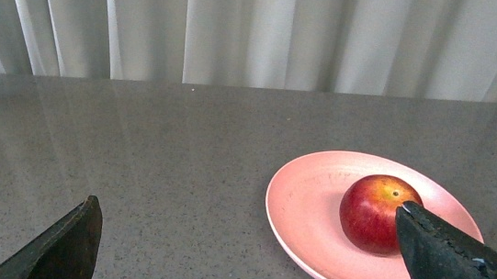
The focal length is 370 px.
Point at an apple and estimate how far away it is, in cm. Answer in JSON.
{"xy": [368, 206], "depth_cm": 35.8}
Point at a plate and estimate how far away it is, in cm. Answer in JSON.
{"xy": [307, 189], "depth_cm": 46.7}
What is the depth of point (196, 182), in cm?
48.5
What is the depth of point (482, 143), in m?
0.58
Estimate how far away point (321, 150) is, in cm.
55.3
